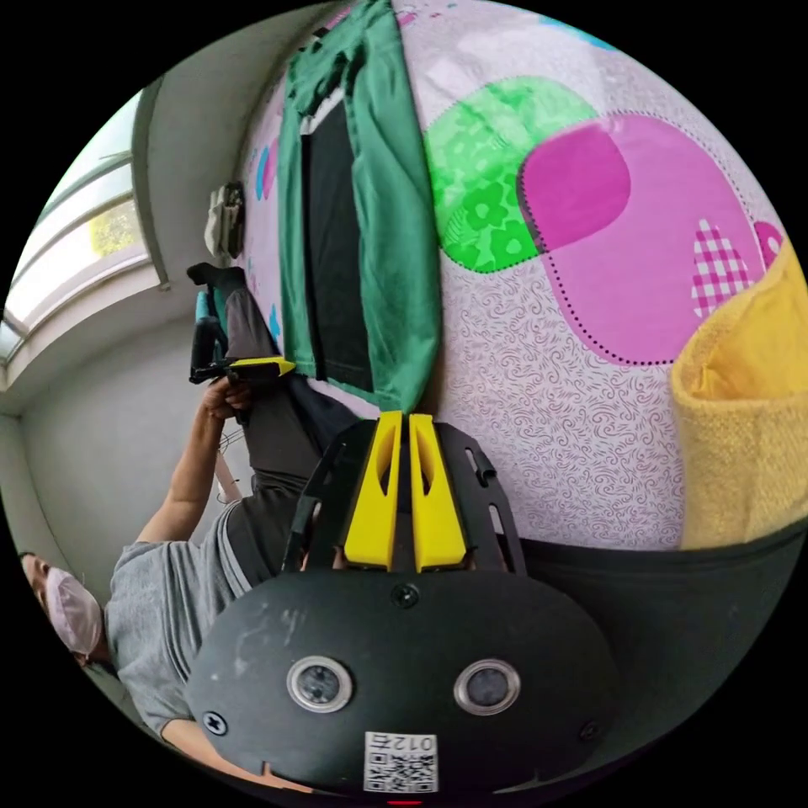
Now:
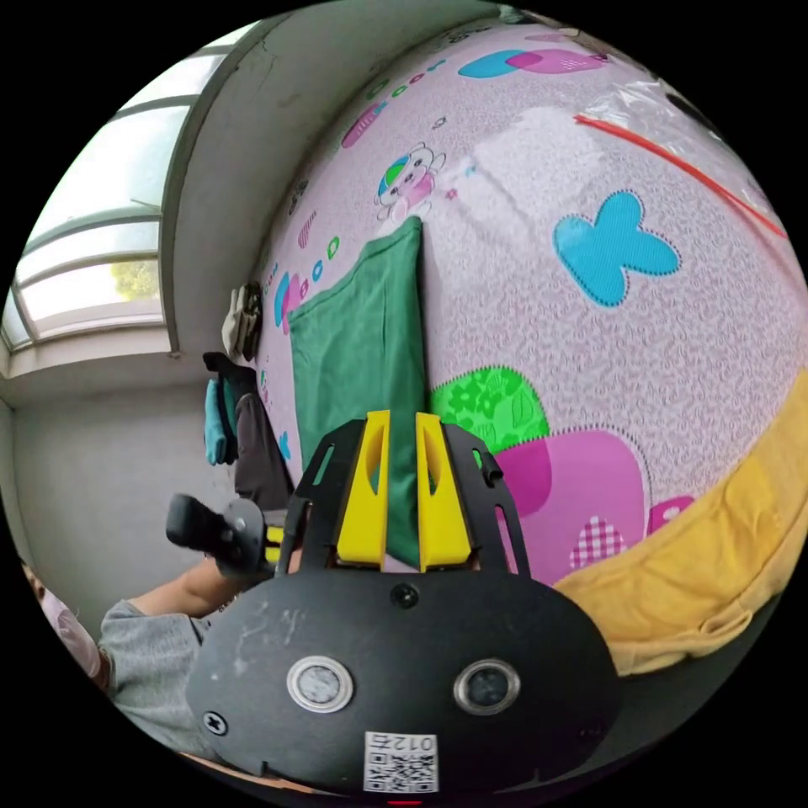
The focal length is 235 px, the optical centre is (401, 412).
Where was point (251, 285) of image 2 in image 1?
[232, 184]
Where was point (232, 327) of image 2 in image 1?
[214, 224]
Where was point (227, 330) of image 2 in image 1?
[209, 229]
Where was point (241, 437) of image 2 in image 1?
[230, 331]
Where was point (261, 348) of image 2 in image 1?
[246, 238]
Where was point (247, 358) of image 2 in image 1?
[234, 256]
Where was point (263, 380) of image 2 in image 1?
[250, 268]
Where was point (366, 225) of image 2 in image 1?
out of view
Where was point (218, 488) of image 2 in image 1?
hidden
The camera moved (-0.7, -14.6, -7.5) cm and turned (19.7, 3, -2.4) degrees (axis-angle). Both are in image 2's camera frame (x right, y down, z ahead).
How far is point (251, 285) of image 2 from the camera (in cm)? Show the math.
In image 1: (232, 184)
Lens distortion: too large to triangulate
Estimated depth ≈ 76.6 cm
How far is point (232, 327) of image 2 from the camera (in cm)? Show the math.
In image 1: (214, 224)
Lens distortion: too large to triangulate
Estimated depth ≈ 69.2 cm
